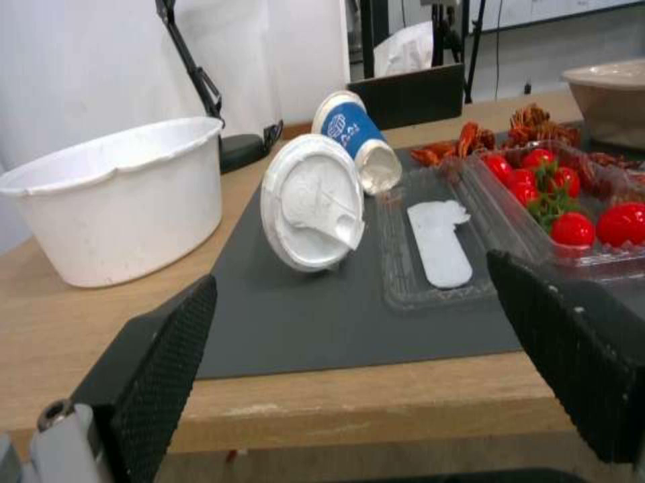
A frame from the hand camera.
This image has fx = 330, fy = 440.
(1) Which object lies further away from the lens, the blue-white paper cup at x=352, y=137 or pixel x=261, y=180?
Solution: I think pixel x=261, y=180.
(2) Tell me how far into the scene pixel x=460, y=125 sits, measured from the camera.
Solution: It's about 62.2 centimetres away.
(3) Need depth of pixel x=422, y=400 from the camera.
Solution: Depth: 18.3 centimetres.
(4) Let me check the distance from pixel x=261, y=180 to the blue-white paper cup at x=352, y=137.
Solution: ~19.8 centimetres
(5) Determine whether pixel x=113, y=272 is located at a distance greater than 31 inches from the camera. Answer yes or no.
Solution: no
